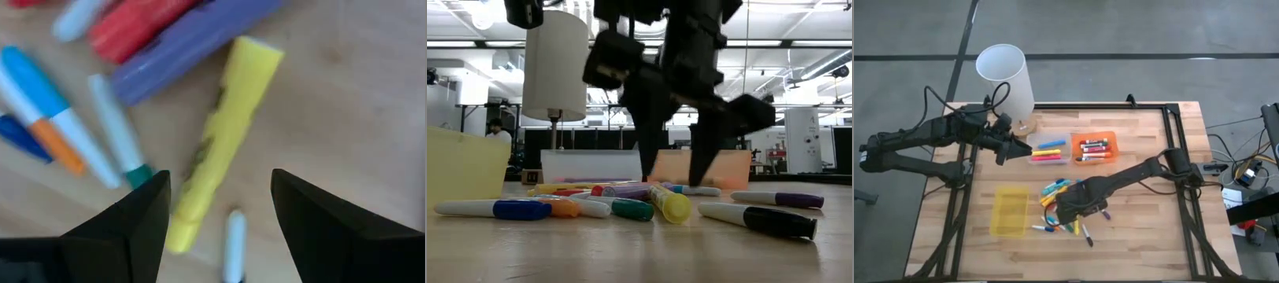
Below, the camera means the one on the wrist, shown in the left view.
[request] The yellow marker at (215, 141): lateral and vertical shift needed to align the TCP?
[reply] 0.5 centimeters left, 1.7 centimeters up
[request] Camera distance of the yellow marker at (215, 141)?
[reply] 10.9 centimeters
